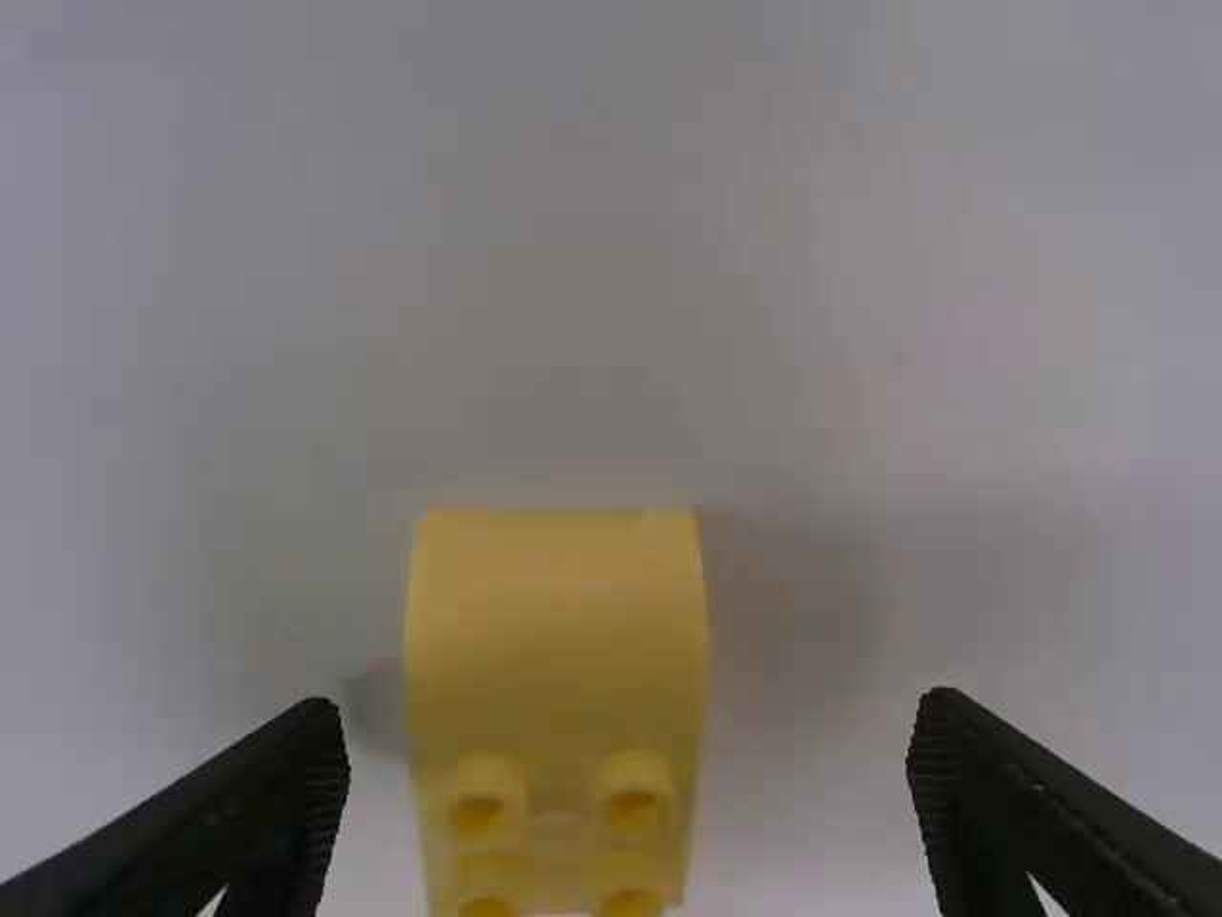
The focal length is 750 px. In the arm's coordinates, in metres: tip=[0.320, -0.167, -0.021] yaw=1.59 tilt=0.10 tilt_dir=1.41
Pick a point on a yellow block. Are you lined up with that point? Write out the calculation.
Yellow block: pixel (556, 633)
Going straight down, the gripper lands at: (631, 736)
Error right in the image: about -0.009 m
Error up in the image: about 0.023 m
Image right, in the arm's axes = (cos(yaw), sin(yaw)) = (cos(1.59), sin(1.59)) = (-0.019, 1.000)
Image up, in the arm's axes = (-sin(yaw), cos(yaw)) = (-1.000, -0.019)
Move = error right * image right + error up * image up = -0.009 * (-0.019, 1.000) + 0.023 * (-1.000, -0.019) = (-0.023, -0.009) m
New position = tip + move = (0.320, -0.167) + (-0.023, -0.009) = (0.297, -0.176) m
Length of the move = sqrt((-0.023)^2 + (-0.009)^2) = 0.025 m
Lined up (within 0.02 m)? 0.025 >= 0.02, so no
